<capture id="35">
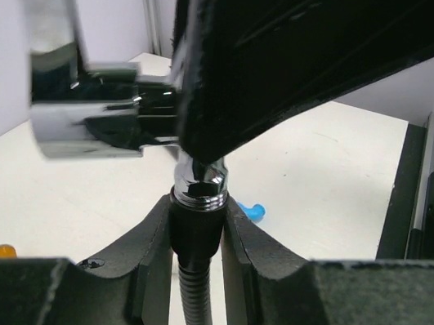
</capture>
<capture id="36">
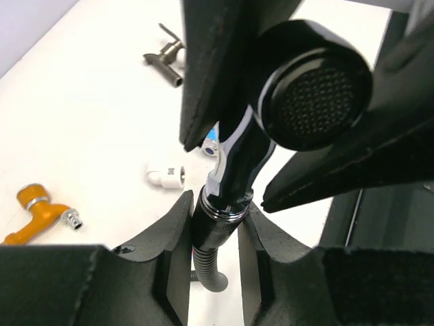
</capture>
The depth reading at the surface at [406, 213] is 0.36 m.
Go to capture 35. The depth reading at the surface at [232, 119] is 0.09 m.
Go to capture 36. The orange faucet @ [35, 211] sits 0.40 m from the camera.
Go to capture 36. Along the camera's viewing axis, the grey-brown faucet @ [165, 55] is 0.52 m out.
